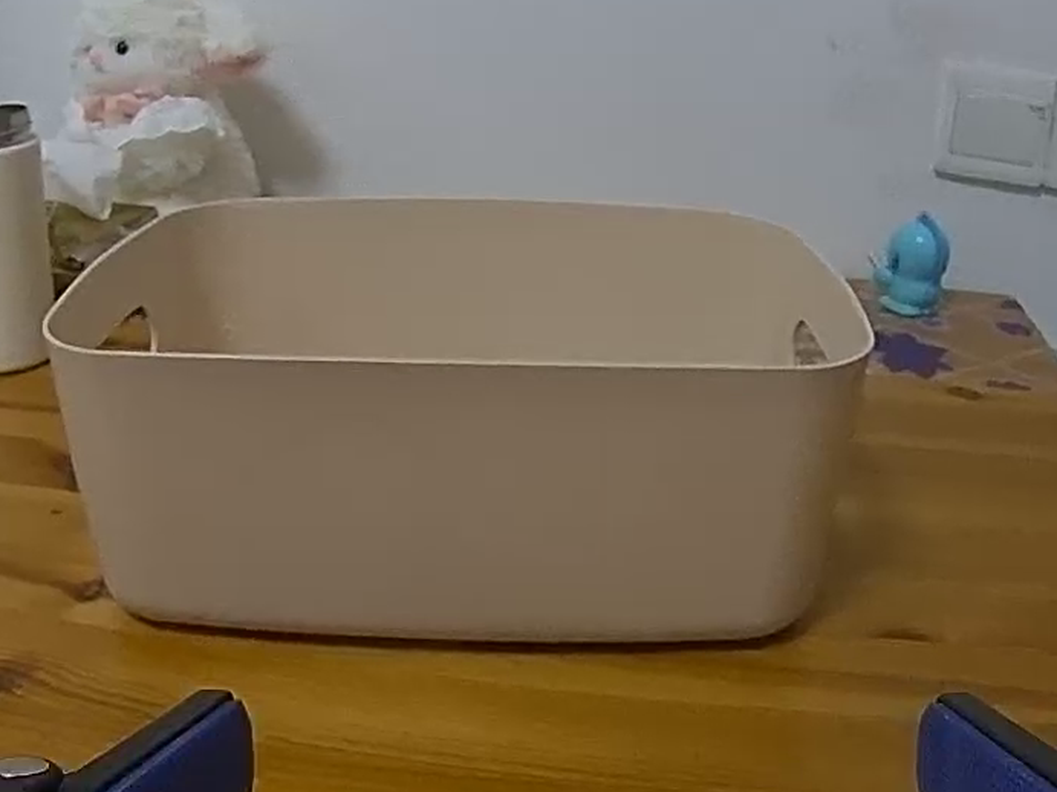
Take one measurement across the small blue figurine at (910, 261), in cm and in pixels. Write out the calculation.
True size ≈ 7.0 cm
Edges: (899, 313), (920, 215)
Size in the image = √((920 − 899)² + (313 − 215)²) = 100 px
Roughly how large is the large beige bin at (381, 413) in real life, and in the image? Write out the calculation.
True size ≈ 26.1 cm
Edges: (62, 407), (848, 431)
Size in the image = √((848 − 62)² + (431 − 407)²) = 786 px
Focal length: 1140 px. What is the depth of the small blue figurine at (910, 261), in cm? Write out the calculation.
Distance from the camera = focal length × true size ÷ size in the image = 1140 × 7.0 ÷ 100 = 79.8 cm
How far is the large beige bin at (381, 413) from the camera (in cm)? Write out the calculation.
Distance from the camera = focal length × true size ÷ size in the image = 1140 × 26.1 ÷ 786 = 37.9 cm
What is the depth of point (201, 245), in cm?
50.2
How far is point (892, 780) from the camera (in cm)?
35.3
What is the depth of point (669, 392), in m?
0.350
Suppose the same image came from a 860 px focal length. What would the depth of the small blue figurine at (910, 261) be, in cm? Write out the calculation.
Distance from the camera = focal length × true size ÷ size in the image = 860 × 7.0 ÷ 100 = 60.2 cm
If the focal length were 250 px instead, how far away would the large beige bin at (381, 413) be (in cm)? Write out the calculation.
Distance from the camera = focal length × true size ÷ size in the image = 250 × 26.1 ÷ 786 = 8.3 cm
